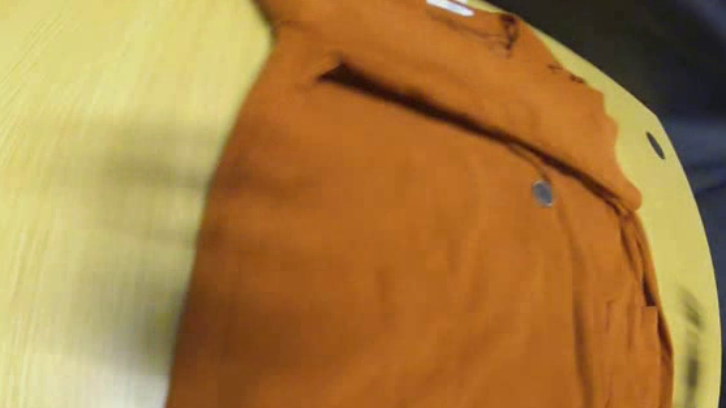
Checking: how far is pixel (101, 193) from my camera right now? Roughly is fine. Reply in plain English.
Pixel (101, 193) appears at a camera distance of 16 centimeters.
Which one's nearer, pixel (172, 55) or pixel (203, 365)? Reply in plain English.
Of pixel (203, 365) and pixel (172, 55), the one nearer the lens is pixel (203, 365).
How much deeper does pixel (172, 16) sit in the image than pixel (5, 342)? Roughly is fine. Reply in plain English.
Relative to pixel (5, 342), pixel (172, 16) is further back by 11 centimeters.
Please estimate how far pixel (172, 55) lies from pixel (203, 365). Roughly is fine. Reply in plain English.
A string stretched from pixel (172, 55) to pixel (203, 365) would measure 20 centimeters.
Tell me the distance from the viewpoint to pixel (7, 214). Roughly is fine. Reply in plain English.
The scene depth at pixel (7, 214) is 14 centimeters.
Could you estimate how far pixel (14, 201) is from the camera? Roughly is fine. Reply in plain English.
The depth of pixel (14, 201) is 15 centimeters.
